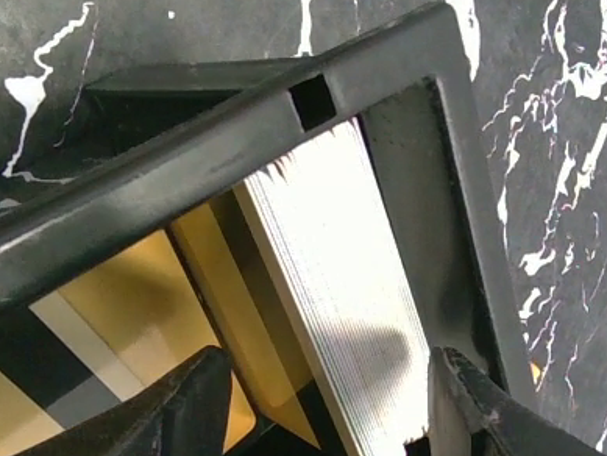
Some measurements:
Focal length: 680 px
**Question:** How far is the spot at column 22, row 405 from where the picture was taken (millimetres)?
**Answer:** 157 mm

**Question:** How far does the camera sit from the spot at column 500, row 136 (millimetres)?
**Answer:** 249 mm

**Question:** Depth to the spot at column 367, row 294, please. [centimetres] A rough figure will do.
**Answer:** 14 cm

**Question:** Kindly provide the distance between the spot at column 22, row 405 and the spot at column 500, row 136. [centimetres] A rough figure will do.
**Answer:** 18 cm

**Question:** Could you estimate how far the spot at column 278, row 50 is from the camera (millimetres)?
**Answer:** 188 mm

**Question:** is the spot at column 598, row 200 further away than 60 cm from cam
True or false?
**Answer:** false

